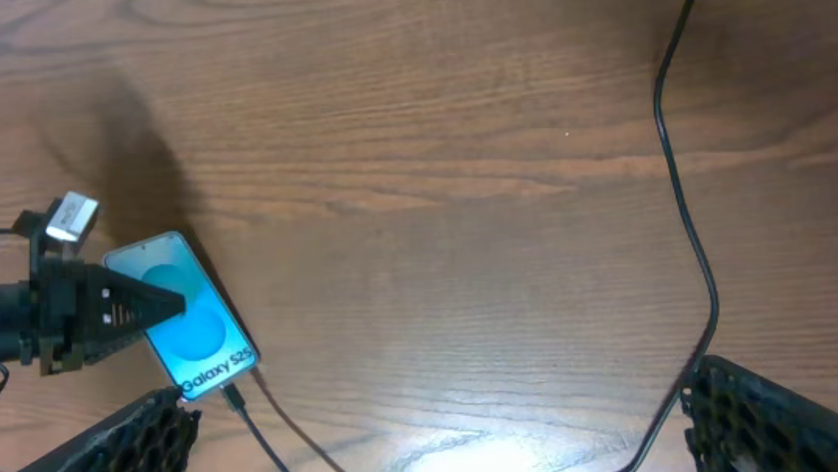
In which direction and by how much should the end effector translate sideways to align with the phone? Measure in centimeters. 18.4 to the left
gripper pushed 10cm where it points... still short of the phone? yes
